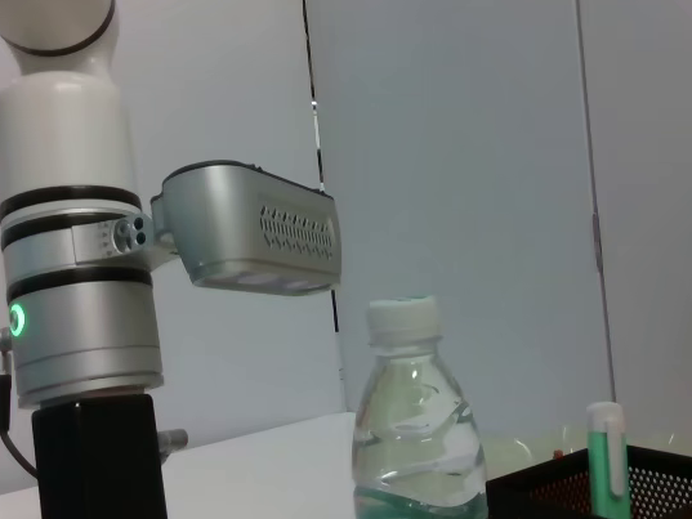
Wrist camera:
<question>At what distance from the camera does the bottle at (409, 457) appear? Answer in m. Return JSON.</question>
<answer>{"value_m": 0.325}</answer>
<question>At what distance from the camera does the pen holder at (634, 510) appear? Answer in m. Return JSON.</question>
<answer>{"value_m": 0.322}</answer>
<question>At what distance from the camera does point (674, 354) appear? Answer in m. Return JSON.</question>
<answer>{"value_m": 0.587}</answer>
<question>At what distance from the camera does point (144, 23) appear? Answer in m. Return JSON.</question>
<answer>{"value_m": 0.875}</answer>
<question>At what distance from the camera does point (291, 437) appear? Answer in m. Return JSON.</question>
<answer>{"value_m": 0.868}</answer>
<question>At what distance from the camera does point (422, 121) appear? Answer in m. Return JSON.</question>
<answer>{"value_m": 0.799}</answer>
<question>Ranking point (364, 14) and point (528, 101) by distance from the camera, which comes out farther? Return JSON.</question>
<answer>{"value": "point (364, 14)"}</answer>
